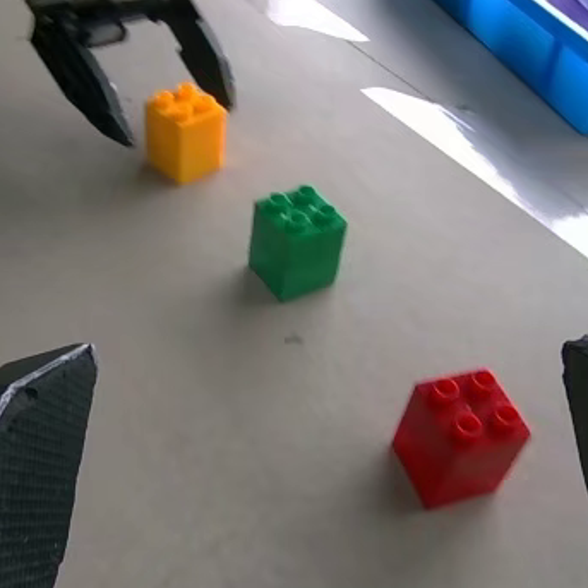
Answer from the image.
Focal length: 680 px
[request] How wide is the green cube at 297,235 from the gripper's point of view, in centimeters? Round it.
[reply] About 4 cm, judging by the image.
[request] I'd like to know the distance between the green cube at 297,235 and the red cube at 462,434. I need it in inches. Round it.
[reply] 4 in
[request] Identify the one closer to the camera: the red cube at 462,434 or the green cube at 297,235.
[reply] The red cube is nearer.
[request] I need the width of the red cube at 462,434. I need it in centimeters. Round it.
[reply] It measures about 4 cm.
